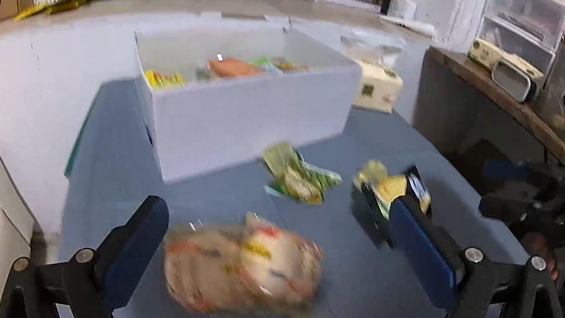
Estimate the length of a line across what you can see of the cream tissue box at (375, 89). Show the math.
True size ≈ 8.8 cm
Edge pixels: (372, 109), (380, 65)
Size in the image = √((380 − 372)² + (109 − 65)²) = 45 px
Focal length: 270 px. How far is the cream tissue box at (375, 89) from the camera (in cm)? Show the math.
Distance from the camera = focal length × true size ÷ size in the image = 270 × 8.8 ÷ 45 = 52.8 cm
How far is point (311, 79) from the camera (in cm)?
31.9
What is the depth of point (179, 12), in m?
0.448
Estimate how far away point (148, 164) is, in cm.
30.1
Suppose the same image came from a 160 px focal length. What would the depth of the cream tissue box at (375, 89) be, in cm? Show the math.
Distance from the camera = focal length × true size ÷ size in the image = 160 × 8.8 ÷ 45 = 31.3 cm
